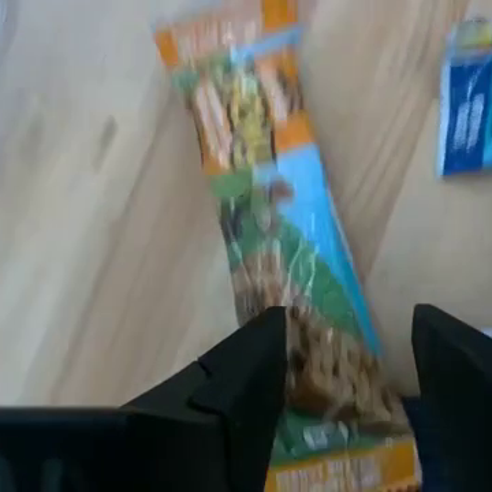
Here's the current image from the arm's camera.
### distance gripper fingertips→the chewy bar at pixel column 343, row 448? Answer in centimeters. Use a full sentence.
From the fingertips, the distance to the chewy bar at pixel column 343, row 448 comes to 3.0 centimeters.

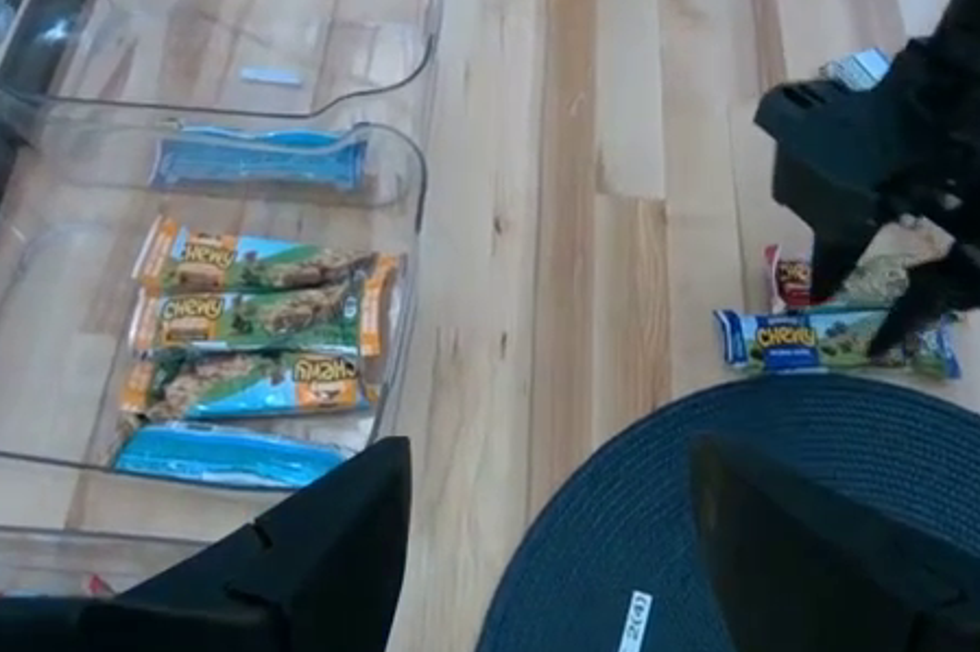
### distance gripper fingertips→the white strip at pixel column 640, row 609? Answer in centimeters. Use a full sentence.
From the fingertips, the distance to the white strip at pixel column 640, row 609 comes to 26.5 centimeters.

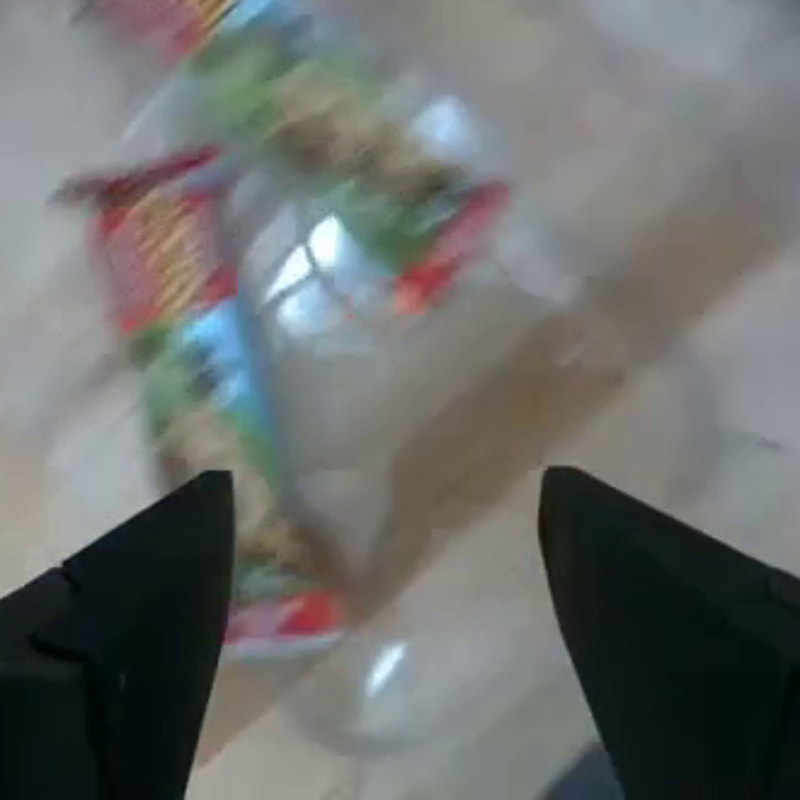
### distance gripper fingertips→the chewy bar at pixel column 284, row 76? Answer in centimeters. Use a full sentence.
From the fingertips, the distance to the chewy bar at pixel column 284, row 76 comes to 12.4 centimeters.

